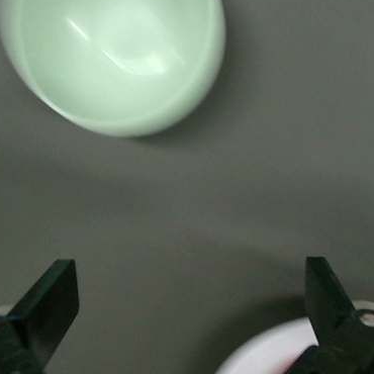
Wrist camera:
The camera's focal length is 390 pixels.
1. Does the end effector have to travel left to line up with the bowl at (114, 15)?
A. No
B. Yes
B.
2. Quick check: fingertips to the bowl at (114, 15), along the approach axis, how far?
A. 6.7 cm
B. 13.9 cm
B.
